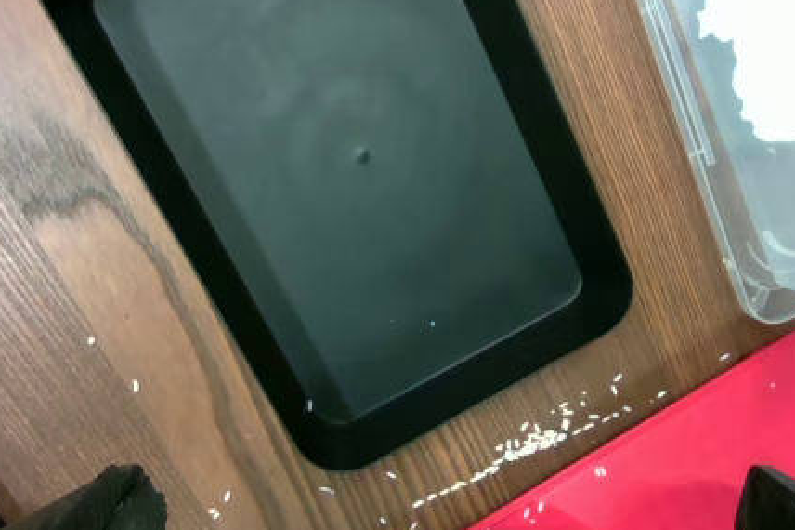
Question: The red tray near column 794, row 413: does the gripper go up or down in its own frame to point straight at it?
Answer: In the end effector's frame, pointing straight at the red tray near column 794, row 413 requires the gripper to move down.

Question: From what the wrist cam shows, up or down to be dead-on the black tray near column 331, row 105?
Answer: In this camera frame, the fingers aim at the black tray near column 331, row 105 once they move up.

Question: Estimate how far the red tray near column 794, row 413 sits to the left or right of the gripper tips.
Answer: Centering the tool tip on the red tray near column 794, row 413 calls for a sideways translation of 223 mm to the right.

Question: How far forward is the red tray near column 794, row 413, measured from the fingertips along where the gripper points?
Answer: The gripper's remaining advance to be level with the red tray near column 794, row 413 is 242 mm.

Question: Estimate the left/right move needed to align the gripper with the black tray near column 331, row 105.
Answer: The horizontal offset in the image from the tool tip to the black tray near column 331, row 105 is 60 mm to the left.

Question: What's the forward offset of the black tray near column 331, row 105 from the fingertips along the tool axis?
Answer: The axial distance from the jaws to the black tray near column 331, row 105 is 243 mm.

